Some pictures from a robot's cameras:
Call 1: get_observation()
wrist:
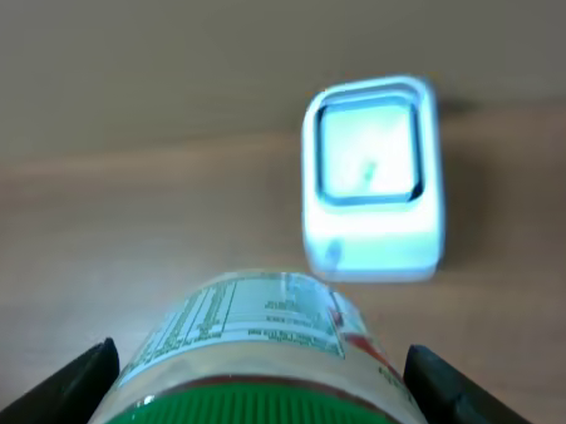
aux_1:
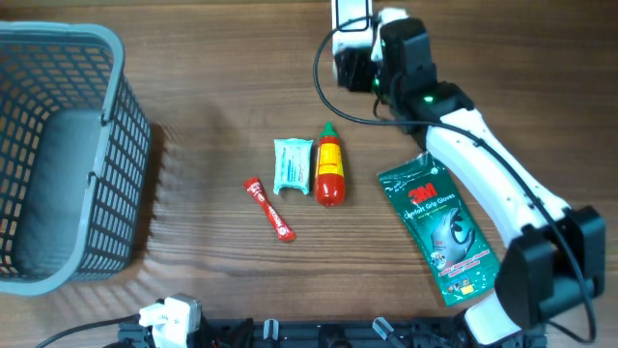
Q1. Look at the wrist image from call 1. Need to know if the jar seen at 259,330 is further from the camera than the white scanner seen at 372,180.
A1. no

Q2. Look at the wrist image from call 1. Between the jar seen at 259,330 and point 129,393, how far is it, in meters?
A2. approximately 0.023 m

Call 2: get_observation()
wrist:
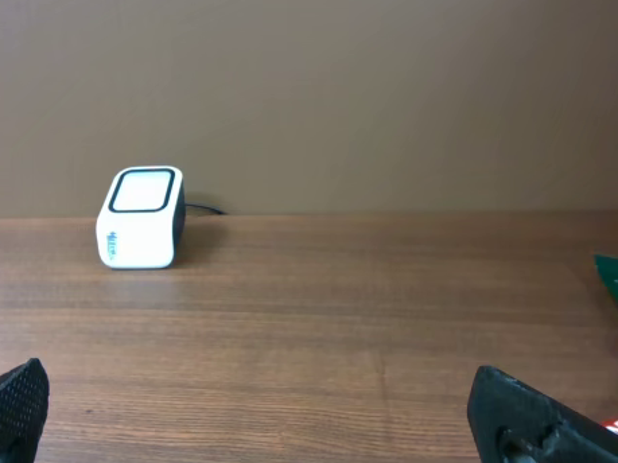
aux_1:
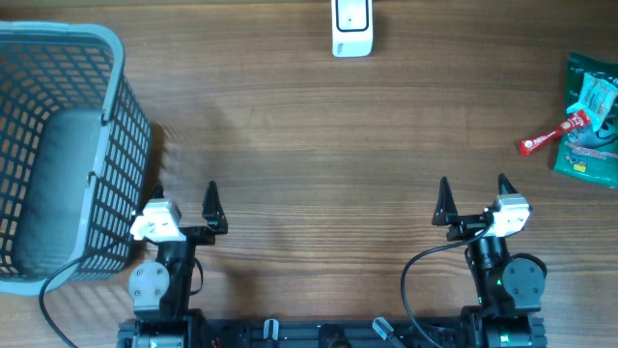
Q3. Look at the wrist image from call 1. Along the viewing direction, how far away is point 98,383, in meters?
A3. approximately 0.079 m

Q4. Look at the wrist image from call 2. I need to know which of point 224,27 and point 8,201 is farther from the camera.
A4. point 8,201

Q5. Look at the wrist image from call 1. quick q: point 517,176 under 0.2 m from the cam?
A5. no

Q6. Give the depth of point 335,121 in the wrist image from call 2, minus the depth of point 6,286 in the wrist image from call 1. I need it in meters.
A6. 0.168 m

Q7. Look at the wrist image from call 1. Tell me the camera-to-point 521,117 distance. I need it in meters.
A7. approximately 0.358 m

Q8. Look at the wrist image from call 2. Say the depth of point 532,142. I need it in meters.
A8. approximately 0.610 m

